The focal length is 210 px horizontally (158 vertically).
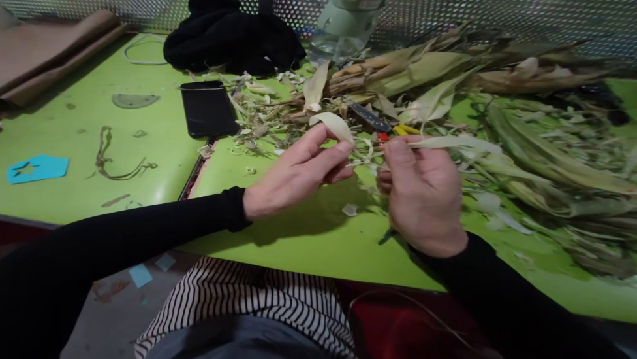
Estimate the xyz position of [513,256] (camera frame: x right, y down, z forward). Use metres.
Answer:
(0.209, 0.112, 0.329)

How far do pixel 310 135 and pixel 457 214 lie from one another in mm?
143

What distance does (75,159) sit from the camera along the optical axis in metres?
0.21

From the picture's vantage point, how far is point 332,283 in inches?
22.84

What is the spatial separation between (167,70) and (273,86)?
0.23 metres

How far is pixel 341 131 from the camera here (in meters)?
0.20

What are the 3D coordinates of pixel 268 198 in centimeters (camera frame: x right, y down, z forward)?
(-4.4, 2.2, 17.7)

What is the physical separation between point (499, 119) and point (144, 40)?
72.8 cm

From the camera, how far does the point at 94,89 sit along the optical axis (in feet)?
0.87

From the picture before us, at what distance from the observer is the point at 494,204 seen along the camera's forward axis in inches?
13.49

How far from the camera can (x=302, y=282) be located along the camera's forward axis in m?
0.51

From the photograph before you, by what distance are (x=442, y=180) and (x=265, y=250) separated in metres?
0.19

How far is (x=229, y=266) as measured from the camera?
0.46 metres

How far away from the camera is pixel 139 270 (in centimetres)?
77.9

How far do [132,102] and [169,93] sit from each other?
6.9 centimetres

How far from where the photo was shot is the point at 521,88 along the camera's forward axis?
0.51m

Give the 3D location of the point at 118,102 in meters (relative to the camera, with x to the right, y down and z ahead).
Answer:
(-0.347, -0.179, 0.265)

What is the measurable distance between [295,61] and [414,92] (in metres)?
0.25

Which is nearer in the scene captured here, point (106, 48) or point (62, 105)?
point (62, 105)
